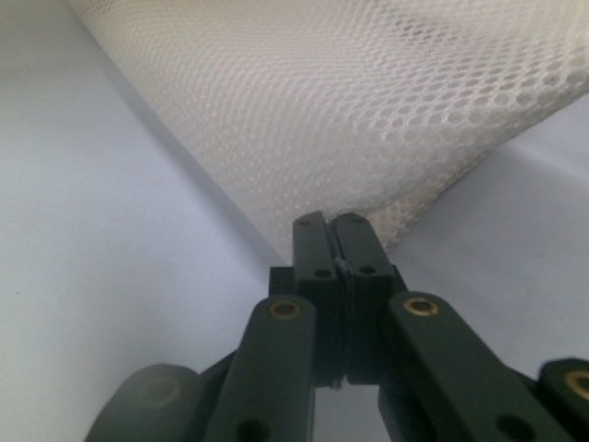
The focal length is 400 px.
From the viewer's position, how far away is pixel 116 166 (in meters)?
0.170

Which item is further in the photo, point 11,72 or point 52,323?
point 11,72

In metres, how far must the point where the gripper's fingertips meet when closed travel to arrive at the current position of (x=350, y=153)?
0.028

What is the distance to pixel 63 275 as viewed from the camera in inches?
5.58

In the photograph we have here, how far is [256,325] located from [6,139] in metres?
0.172

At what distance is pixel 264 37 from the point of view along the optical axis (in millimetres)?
175

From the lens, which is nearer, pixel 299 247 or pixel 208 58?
pixel 299 247

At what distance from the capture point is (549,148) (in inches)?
7.56

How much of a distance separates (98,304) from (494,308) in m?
0.140

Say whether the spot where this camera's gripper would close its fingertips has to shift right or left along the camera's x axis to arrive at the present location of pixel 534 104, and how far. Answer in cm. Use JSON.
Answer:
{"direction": "right", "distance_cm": 5.1}

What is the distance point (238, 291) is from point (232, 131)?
0.059 meters

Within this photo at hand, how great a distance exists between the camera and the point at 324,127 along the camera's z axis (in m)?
0.126

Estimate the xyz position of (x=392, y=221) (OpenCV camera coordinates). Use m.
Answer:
(0.032, 0.000, 0.132)

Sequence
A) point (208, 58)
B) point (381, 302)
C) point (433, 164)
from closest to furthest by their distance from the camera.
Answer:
point (381, 302) → point (433, 164) → point (208, 58)

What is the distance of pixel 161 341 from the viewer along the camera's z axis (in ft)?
0.427

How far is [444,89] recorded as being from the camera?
0.116m

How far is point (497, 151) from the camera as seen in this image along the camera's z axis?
0.623 ft

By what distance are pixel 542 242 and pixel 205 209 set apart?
0.450 ft

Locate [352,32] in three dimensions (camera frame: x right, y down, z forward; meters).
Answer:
(0.025, -0.080, 0.170)

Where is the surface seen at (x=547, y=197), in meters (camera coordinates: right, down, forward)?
(0.111, -0.010, 0.176)

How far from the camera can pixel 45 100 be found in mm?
191

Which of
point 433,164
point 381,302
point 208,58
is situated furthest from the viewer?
point 208,58

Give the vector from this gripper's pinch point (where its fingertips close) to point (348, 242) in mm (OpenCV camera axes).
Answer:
(4, -2, -22)

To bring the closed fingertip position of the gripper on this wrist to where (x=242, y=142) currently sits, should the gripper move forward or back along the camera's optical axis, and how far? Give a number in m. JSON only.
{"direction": "forward", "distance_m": 0.032}

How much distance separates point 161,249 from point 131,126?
6.9 centimetres

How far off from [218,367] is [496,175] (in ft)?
0.532

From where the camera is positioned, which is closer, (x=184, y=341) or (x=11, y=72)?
(x=184, y=341)
